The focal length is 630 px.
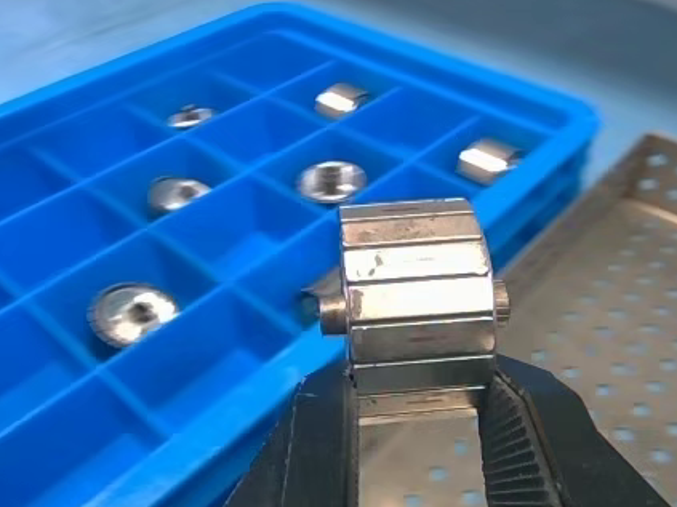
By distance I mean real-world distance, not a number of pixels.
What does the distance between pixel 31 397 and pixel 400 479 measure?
0.500 feet

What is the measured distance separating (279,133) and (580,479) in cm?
33.0

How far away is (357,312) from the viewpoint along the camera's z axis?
9.3 cm

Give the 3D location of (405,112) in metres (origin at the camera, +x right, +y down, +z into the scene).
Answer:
(0.040, -0.082, 0.382)

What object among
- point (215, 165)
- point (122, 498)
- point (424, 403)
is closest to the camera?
point (424, 403)

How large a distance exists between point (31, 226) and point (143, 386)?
0.339 ft

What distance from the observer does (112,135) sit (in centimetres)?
36.8

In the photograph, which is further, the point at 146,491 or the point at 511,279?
the point at 511,279

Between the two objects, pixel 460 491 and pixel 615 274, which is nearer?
pixel 460 491

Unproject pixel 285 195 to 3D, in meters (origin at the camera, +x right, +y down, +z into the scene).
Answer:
(-0.025, -0.027, 0.305)

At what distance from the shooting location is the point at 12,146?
32.7 cm

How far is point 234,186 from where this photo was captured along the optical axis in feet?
1.014

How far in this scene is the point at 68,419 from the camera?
21.0 centimetres

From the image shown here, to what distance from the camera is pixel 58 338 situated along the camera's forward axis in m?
0.245

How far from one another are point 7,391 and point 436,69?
26.9cm

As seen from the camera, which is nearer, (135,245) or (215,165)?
(135,245)

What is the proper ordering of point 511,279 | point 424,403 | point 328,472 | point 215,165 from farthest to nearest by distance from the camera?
1. point 215,165
2. point 511,279
3. point 424,403
4. point 328,472

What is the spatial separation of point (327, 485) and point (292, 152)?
277 millimetres

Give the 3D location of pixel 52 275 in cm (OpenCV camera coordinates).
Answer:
(-13.6, 1.1, 30.2)

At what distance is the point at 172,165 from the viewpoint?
0.337 meters

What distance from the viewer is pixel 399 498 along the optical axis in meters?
0.219

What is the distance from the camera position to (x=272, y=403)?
0.180 m

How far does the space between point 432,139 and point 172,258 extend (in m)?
0.175
